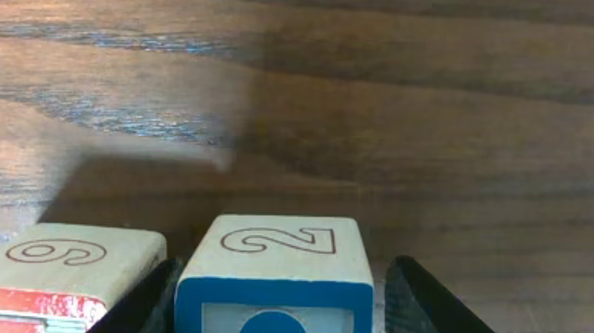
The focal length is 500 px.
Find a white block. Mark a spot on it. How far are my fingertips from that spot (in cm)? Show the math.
Where the fingertips would meet: pixel (279, 297), depth ≈ 9.5 cm
White block: pixel (274, 315), depth ≈ 7.3 cm
Forward = object depth - fingertip depth = 7.3 - 9.5 = -2.2 cm
Right of the fingertips ≈ -0.1 cm
Down from the fingertips ≈ -0.5 cm
Distance = √(forward² + right² + down²) = √((-2.2)² + (-0.1)² + (-0.5)²) = 2.3 cm
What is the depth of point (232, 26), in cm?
9.9
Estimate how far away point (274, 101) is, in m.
0.101
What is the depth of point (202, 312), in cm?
7.3
